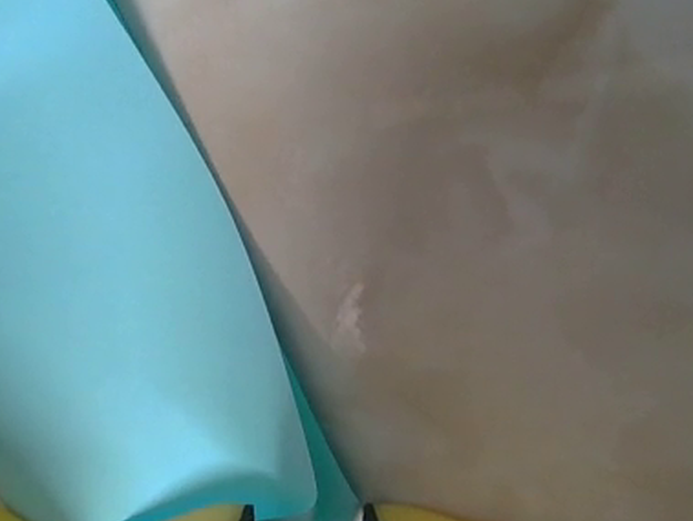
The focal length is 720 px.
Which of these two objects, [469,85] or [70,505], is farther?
[70,505]

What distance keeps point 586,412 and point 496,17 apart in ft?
0.129

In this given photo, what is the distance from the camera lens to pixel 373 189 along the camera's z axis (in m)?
0.078

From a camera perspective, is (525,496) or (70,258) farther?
(70,258)

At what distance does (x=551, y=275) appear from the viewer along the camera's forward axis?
0.231 ft

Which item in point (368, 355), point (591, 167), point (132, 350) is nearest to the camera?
point (591, 167)

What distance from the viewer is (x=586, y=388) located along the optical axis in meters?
0.072

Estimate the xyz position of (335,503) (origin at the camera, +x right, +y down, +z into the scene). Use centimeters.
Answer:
(-0.2, 3.2, 9.6)

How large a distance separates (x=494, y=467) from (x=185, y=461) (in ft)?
0.172

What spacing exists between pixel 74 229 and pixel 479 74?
6.9 centimetres

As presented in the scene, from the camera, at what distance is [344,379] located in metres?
0.089

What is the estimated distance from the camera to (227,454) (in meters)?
0.105

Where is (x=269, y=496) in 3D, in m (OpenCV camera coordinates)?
(-0.011, 0.034, 0.102)

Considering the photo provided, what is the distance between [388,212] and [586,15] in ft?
0.091

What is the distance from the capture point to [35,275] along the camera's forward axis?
11.8cm

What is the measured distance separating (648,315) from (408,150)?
2.8cm

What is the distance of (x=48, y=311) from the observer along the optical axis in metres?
0.119

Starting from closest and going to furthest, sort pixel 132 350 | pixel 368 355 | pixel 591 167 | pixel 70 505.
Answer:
pixel 591 167, pixel 368 355, pixel 132 350, pixel 70 505

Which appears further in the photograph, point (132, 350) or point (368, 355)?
point (132, 350)

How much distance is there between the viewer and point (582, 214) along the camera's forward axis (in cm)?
6.7

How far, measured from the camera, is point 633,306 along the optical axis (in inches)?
2.64

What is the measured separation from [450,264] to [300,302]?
22 mm

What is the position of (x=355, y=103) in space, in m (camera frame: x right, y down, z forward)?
(0.001, -0.017, 0.076)
